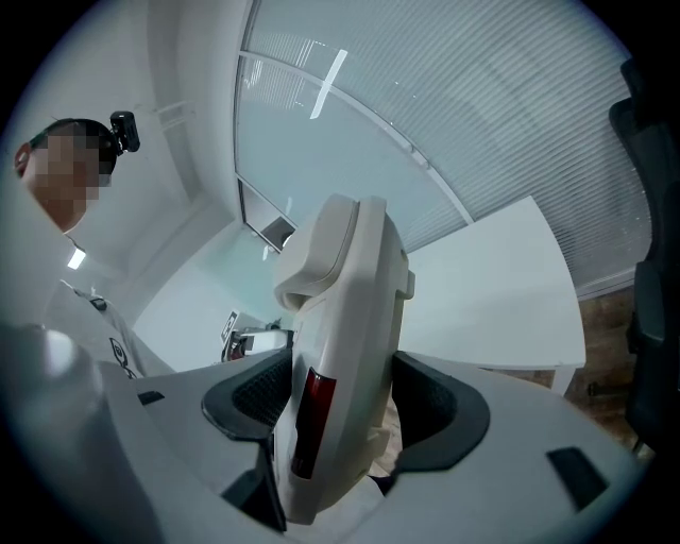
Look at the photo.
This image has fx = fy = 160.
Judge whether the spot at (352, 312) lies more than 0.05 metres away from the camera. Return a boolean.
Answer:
true
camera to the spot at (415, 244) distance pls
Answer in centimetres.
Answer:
84
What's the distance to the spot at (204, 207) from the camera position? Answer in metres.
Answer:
1.78
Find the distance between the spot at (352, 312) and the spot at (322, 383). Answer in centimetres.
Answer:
4
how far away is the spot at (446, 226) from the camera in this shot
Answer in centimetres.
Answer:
68
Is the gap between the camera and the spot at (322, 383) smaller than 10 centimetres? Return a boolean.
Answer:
true
